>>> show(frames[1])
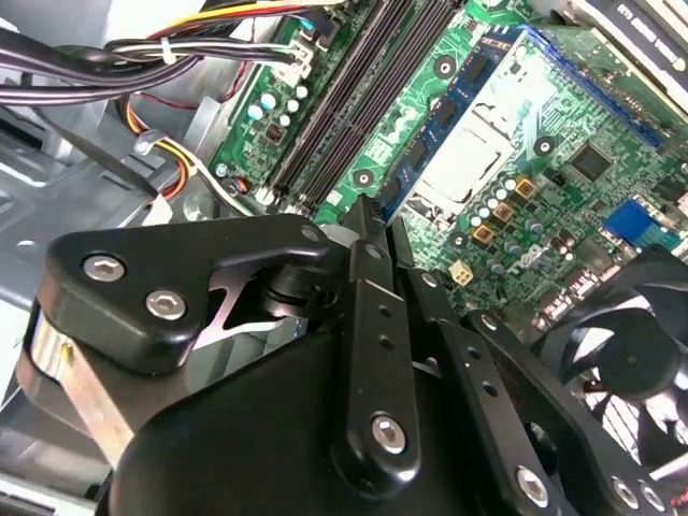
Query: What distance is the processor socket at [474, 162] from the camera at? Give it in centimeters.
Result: 24.4
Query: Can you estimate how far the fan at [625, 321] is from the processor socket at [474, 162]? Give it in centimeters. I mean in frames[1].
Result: 11.4
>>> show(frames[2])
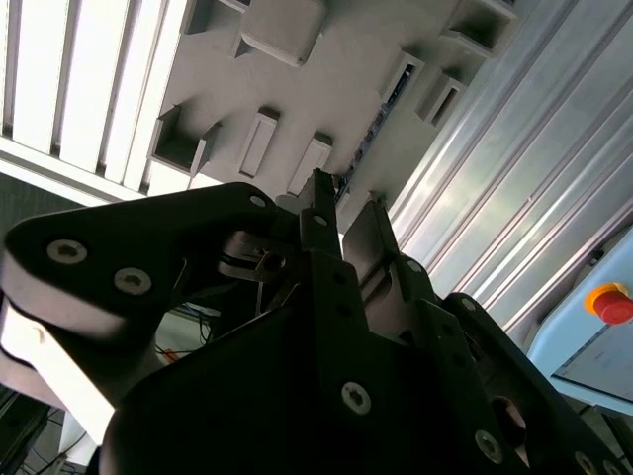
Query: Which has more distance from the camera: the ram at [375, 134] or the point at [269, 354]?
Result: ram at [375, 134]
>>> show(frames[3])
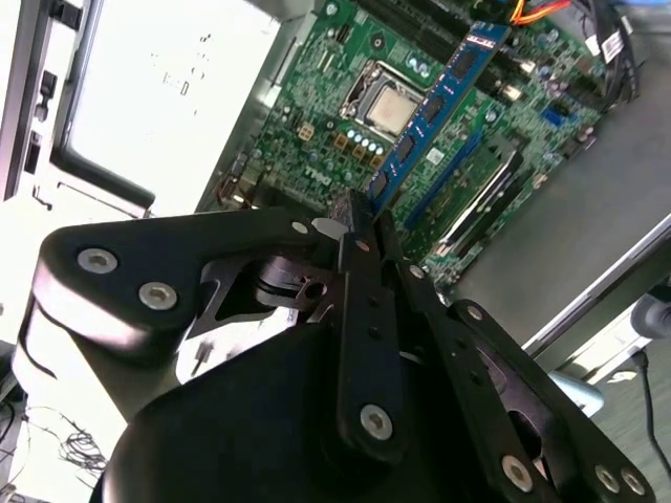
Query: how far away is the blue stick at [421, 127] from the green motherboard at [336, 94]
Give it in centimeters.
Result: 21.1
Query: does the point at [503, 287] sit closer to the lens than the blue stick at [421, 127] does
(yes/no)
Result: no
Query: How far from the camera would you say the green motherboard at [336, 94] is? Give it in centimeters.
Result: 34.5
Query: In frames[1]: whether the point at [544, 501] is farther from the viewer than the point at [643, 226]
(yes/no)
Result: no
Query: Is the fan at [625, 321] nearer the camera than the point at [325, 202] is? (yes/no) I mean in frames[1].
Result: yes
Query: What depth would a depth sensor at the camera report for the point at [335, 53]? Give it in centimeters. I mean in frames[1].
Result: 21.8
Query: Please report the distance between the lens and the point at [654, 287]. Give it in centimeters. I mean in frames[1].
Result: 20.8
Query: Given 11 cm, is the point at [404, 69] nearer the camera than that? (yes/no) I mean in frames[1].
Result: no
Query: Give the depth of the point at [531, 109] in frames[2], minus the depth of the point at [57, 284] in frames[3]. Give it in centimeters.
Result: 23.6
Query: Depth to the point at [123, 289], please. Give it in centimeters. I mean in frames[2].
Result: 7.0
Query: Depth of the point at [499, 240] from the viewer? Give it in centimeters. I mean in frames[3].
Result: 40.1
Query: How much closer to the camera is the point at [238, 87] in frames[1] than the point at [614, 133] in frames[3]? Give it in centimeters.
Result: 8.9
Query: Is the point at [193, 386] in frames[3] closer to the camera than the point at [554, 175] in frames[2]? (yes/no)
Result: yes
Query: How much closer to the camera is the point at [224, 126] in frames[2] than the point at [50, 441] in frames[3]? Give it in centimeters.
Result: 144.9
